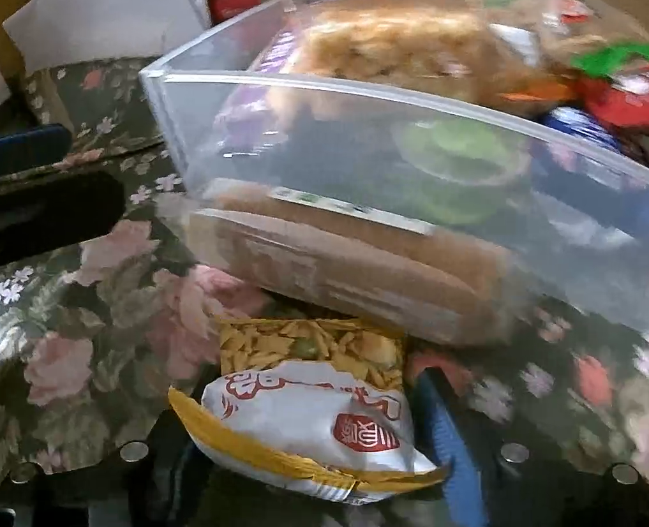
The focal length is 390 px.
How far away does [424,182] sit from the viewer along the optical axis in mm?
133

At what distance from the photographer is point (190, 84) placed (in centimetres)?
14.0

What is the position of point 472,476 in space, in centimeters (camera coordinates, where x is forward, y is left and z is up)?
(6.7, -3.0, -4.2)

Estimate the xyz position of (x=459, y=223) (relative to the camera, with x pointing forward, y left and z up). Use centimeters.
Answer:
(14.1, -5.0, 1.5)

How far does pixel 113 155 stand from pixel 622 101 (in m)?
0.279

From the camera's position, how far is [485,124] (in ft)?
0.334

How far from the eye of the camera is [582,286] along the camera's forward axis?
130 mm

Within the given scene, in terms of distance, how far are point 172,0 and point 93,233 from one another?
0.268 metres

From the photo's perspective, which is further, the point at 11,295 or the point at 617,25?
the point at 11,295

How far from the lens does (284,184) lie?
0.556 feet

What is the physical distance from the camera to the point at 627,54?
0.113 metres

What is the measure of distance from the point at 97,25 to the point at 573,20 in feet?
1.184

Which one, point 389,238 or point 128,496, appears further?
point 389,238

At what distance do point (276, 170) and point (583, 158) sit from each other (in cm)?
11.9

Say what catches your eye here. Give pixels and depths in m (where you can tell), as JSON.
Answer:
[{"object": "brown wrapped cracker pack", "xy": [365, 266], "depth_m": 0.117}, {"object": "clear plastic bin", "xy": [461, 126]}]

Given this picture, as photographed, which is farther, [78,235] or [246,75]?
[246,75]

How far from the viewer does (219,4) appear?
0.263 meters

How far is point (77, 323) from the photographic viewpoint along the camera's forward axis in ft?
0.470
